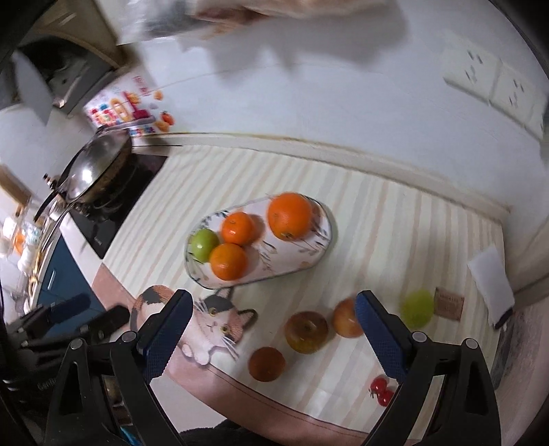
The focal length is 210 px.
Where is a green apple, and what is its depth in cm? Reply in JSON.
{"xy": [204, 244], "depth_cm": 36.0}
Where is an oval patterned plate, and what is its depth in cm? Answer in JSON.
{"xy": [302, 260], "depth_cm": 35.3}
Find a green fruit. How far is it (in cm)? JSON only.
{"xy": [417, 307], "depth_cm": 24.3}
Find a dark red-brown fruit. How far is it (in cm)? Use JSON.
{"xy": [267, 363], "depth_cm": 25.6}
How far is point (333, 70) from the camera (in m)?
0.27
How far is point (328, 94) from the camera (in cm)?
31.5
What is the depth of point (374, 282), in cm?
32.1
